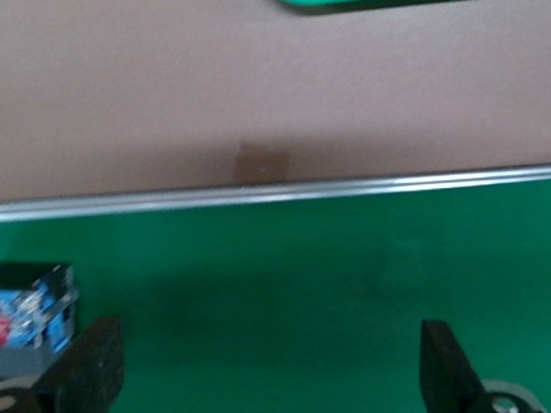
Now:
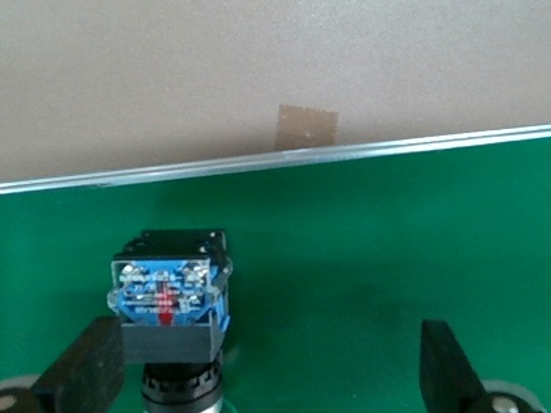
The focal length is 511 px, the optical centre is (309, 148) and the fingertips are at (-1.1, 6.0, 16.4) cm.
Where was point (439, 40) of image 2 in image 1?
[382, 89]
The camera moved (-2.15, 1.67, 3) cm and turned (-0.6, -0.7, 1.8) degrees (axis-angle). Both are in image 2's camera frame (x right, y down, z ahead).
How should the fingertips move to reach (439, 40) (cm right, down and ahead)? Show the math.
Match in image 1: (382, 89)
Lens distortion: small
Without the rotation = (382, 89) rotated by (0.6, 0.7, -1.8) degrees = (386, 81)
Shift in x = 386 - 439 = -53 px
Pixels from centre = 386 - 309 = 77 px
Depth = (focal length · move right - pixels from centre · move ahead) / shift = (511 · (-2.15) - 77 · 3) / (-53) = (-1098.65 - 231) / (-53) = -1329.65 / (-53) = 25.1 cm
Right of the camera = (x - centre x) · depth / focal length = (439 - 309) · 25.1 / 511 = 6.4 cm
Down from the camera = (y - centre y) · depth / focal length = (40 - 148) · 25.1 / 511 = -5.3 cm
Offset = (right, down, depth) - fingertips = (6.4, -5.3, 25.1) - (-1.1, 6.0, 16.4) = (7.5, -11.3, 8.7) cm
Would the fingertips close on that exact spot? no
